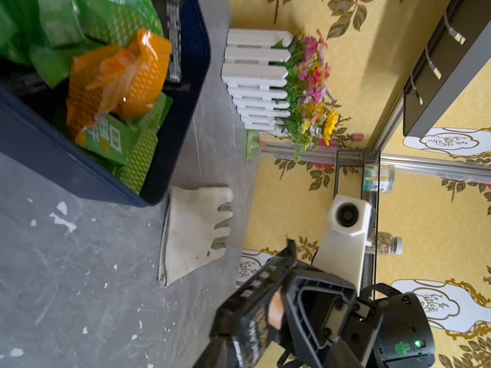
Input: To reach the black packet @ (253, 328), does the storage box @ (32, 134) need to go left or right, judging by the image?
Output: right
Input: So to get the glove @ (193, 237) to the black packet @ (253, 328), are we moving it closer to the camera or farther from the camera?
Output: closer
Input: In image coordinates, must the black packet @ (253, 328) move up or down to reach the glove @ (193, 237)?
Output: up
